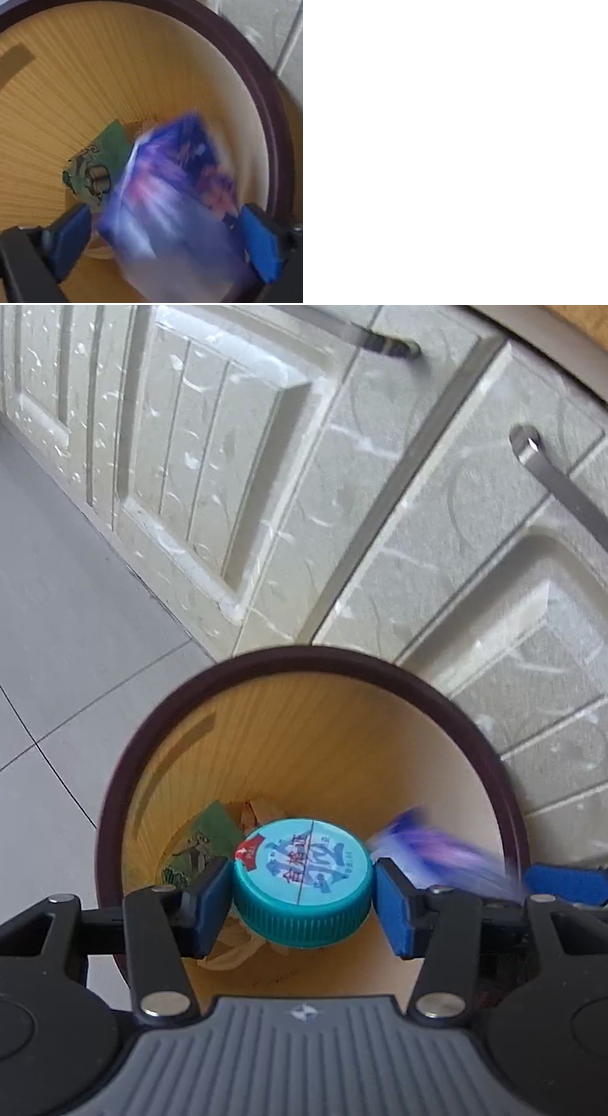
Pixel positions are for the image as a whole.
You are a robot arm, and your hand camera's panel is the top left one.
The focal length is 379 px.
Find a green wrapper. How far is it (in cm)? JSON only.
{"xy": [97, 164], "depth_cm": 39.5}
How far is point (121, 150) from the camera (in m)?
0.412
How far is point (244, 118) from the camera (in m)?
0.236
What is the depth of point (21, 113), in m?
0.313
